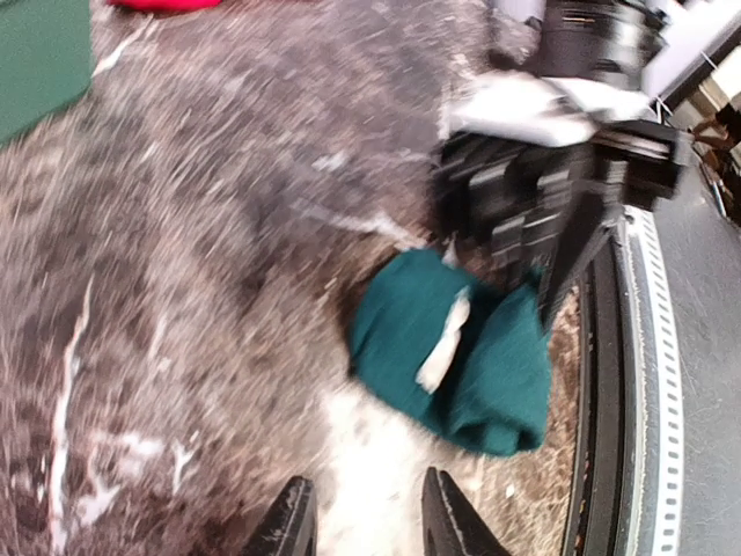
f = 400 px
How much more must the gripper move forward for its fingers to be level with the fabric near column 488, row 408? Measure in mm. The fabric near column 488, row 408 is 45 millimeters ahead.
In this picture, the fabric near column 488, row 408 is left of the gripper or right? Right!
